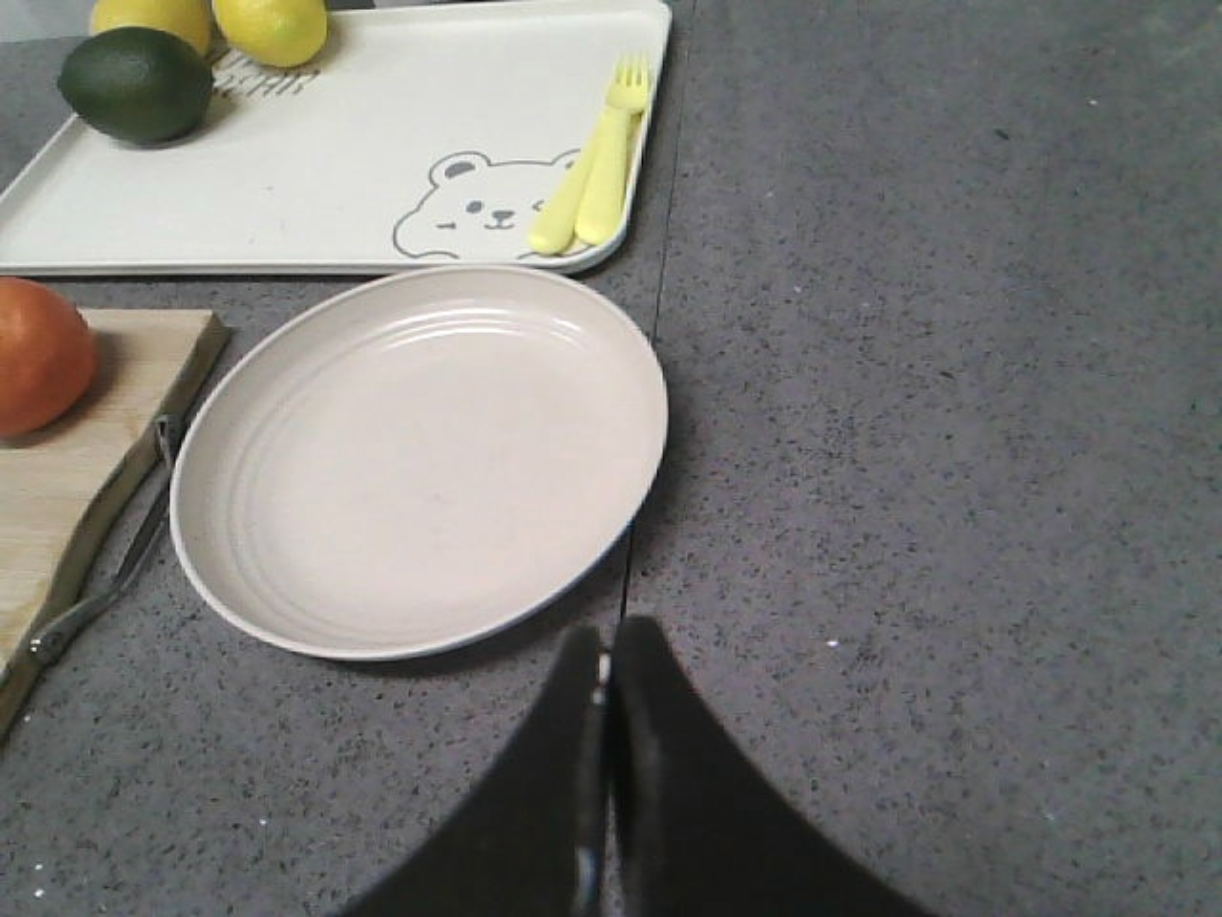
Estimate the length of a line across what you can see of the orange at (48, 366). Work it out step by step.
Actual size ≈ 5.8 cm
Edge pixels: (48, 289), (48, 423)
Size in the image = 423 - 289 = 134 px
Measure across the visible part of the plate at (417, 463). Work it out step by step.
Actual size ≈ 19.3 cm
Edge pixels: (190, 576), (649, 346)
Size in the image = sqrt((649 - 190)^2 + (576 - 346)^2) = 513 px
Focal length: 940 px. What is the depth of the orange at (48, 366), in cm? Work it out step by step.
Distance = focal length * actual size / size in the image = 940 * 5.8 / 134 = 40.7 cm
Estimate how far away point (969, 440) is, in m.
0.366
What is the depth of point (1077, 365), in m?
0.383
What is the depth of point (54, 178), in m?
0.579
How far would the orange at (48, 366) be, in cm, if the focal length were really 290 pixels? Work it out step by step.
Distance = focal length * actual size / size in the image = 290 * 5.8 / 134 = 12.6 cm
